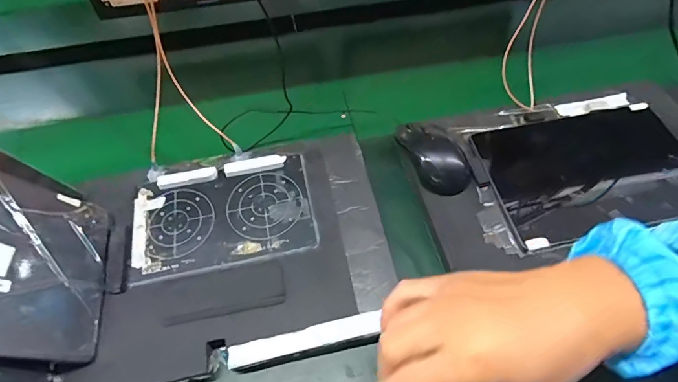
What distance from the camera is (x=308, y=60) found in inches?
33.06

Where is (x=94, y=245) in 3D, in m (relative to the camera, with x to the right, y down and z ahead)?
(-0.267, 0.060, 0.442)

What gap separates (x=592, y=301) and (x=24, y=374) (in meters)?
0.46

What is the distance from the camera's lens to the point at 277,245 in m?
0.46

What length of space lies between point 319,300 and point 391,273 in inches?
3.21

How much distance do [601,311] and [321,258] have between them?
27.1cm

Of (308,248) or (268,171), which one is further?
(268,171)

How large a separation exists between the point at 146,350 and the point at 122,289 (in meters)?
0.07

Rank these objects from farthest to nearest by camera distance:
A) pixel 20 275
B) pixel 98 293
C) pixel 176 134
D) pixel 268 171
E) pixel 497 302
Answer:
pixel 176 134, pixel 268 171, pixel 98 293, pixel 20 275, pixel 497 302

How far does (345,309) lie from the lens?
419mm

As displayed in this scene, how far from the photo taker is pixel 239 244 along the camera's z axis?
0.46 metres

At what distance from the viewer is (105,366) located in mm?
393

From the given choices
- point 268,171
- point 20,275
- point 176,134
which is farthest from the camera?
point 176,134

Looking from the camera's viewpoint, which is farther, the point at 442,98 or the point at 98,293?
the point at 442,98

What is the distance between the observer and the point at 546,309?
0.25 meters

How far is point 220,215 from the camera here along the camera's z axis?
477 millimetres

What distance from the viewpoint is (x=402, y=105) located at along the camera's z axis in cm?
60.3

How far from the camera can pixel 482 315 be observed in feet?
0.81

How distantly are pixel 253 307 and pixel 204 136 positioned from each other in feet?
0.89

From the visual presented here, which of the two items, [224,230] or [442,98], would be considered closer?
[224,230]

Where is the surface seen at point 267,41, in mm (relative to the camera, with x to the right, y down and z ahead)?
(-143, -299, 812)

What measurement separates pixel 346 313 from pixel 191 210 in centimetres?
22.0

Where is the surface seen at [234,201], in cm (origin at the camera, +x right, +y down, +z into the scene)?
(-12.6, 1.2, 48.6)
